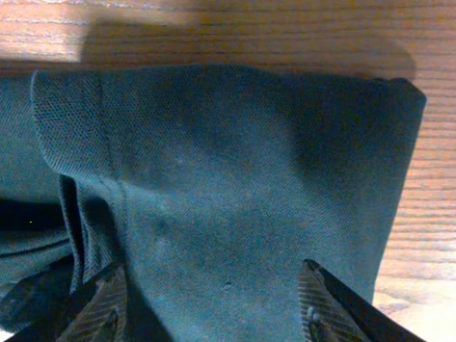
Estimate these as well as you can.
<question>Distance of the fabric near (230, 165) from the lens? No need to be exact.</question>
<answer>Estimated at 12 cm.</answer>
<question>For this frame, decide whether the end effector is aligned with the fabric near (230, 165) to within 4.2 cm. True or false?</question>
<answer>True</answer>
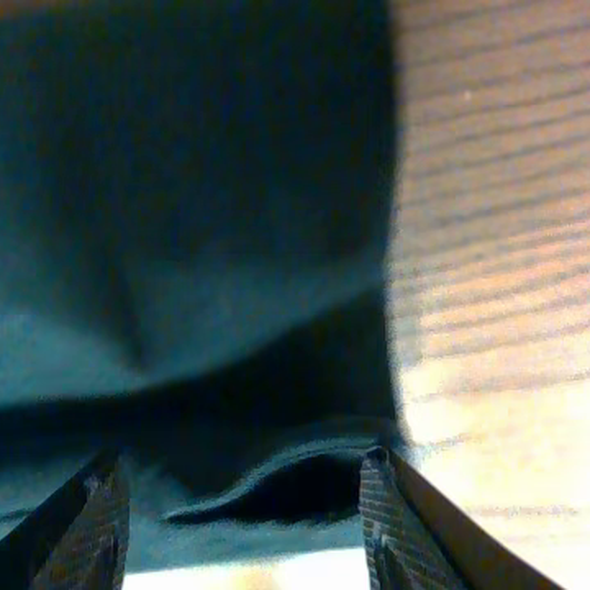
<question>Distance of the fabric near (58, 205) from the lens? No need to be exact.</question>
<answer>Estimated at 10 cm.</answer>
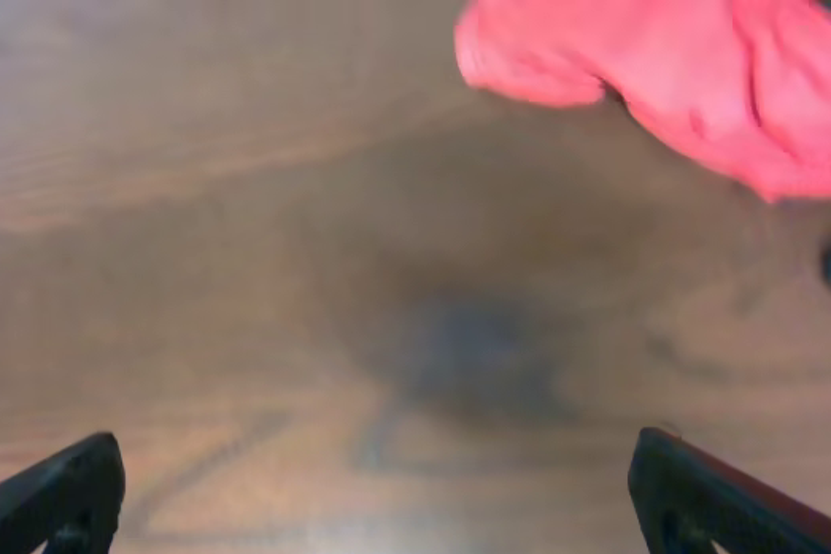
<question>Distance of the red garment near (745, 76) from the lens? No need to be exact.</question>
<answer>Estimated at 31 cm.</answer>
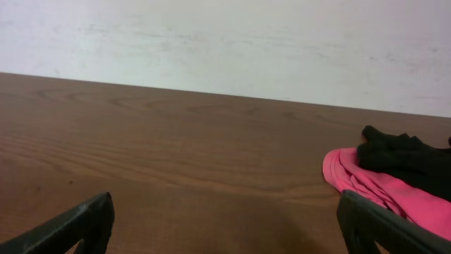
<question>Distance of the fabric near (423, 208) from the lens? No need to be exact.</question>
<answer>Estimated at 28 cm.</answer>
